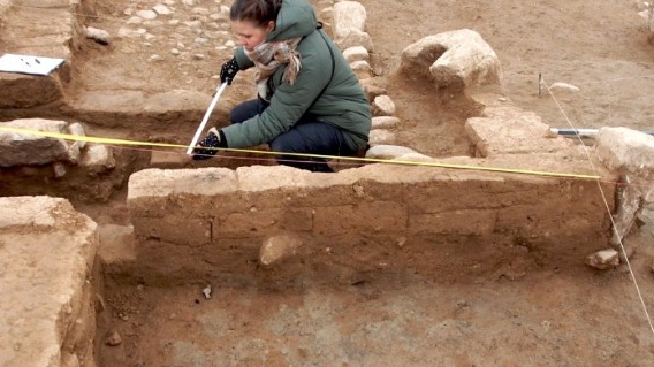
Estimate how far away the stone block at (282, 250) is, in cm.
377.1
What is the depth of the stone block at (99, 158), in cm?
453.9
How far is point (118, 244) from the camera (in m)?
3.861
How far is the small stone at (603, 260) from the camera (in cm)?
391.2
